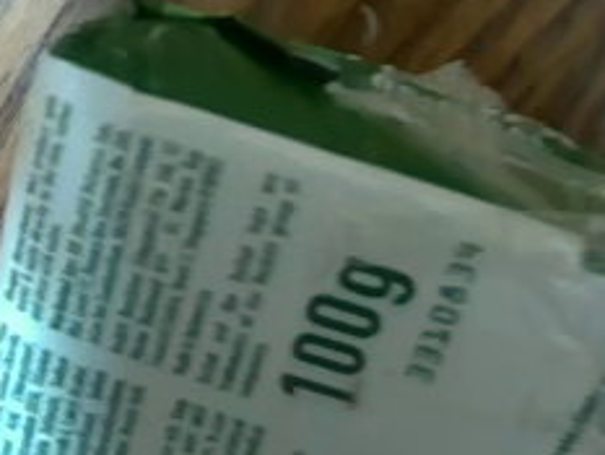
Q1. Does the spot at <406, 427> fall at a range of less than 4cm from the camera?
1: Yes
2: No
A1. 2

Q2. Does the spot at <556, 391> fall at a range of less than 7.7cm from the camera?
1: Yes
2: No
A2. 1

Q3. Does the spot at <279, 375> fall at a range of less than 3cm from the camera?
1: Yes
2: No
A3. 2

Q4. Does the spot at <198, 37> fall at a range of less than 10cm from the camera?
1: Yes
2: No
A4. 1

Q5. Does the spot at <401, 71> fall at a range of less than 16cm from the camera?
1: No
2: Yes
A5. 2

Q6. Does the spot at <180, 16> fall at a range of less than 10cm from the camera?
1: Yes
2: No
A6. 1

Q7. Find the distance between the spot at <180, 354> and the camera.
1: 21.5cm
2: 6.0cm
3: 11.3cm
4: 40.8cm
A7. 2

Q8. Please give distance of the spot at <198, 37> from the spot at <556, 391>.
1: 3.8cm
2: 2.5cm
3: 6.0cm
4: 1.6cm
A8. 1

